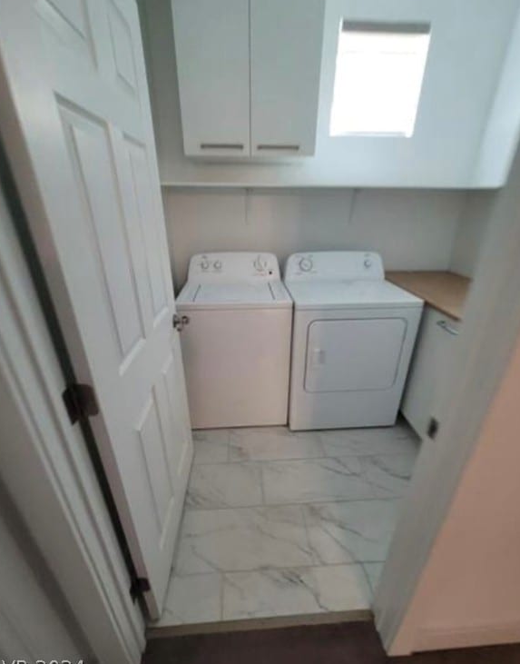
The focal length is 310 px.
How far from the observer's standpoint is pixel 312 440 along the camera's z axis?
209 cm

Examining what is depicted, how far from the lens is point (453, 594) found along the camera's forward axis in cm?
99

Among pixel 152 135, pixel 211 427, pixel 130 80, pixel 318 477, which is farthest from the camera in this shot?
pixel 211 427

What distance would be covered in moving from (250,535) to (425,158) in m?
2.55

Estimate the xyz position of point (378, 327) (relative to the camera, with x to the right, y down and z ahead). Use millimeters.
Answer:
(709, -26, 1867)

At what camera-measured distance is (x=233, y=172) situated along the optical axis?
2.11m

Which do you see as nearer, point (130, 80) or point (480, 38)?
point (130, 80)

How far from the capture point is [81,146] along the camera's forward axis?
695mm

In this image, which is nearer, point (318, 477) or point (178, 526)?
point (178, 526)

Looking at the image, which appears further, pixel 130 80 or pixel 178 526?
pixel 178 526

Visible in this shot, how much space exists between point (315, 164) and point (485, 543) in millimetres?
2143

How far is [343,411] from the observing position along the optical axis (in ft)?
6.88

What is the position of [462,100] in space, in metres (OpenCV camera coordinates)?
(1.31, -1.50, 2.04)

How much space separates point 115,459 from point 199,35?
1950 mm

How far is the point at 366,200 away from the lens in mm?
2278

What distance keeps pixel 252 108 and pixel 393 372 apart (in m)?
1.75

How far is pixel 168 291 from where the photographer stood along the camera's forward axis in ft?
4.63

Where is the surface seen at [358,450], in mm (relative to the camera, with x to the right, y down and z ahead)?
(638, 762, 2014)

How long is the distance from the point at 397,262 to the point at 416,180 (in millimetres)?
583

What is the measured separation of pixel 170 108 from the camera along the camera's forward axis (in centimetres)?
198

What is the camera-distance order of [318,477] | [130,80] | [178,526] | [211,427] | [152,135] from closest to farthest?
[130,80] < [152,135] < [178,526] < [318,477] < [211,427]

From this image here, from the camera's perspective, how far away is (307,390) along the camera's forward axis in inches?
79.0

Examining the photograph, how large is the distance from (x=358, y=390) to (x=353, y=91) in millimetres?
1931
